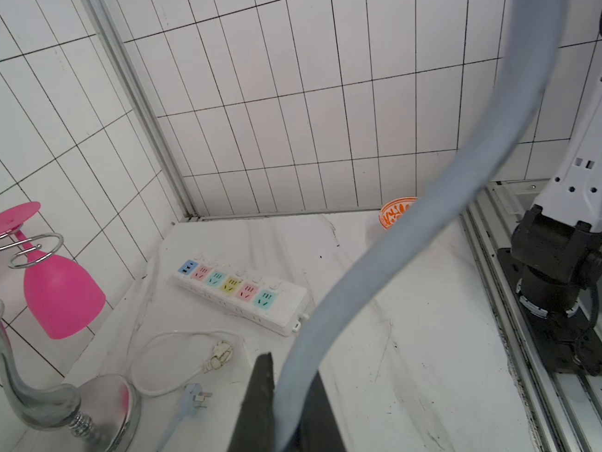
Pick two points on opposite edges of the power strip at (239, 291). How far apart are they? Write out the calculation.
Actual size ≈ 7.5 cm
Opposite edges: (231, 310), (249, 270)
Apparent size = √((249 - 231)² + (310 - 270)²) = 44 px
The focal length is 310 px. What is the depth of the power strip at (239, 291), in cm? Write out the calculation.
Distance from the camera = focal length × actual size / apparent size = 310 × 7.5 / 44 = 52.8 cm
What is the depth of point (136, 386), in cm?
48.7
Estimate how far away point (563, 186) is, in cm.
36.7
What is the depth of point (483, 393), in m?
0.38
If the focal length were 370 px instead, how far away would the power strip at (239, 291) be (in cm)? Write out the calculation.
Distance from the camera = focal length × actual size / apparent size = 370 × 7.5 / 44 = 63.1 cm
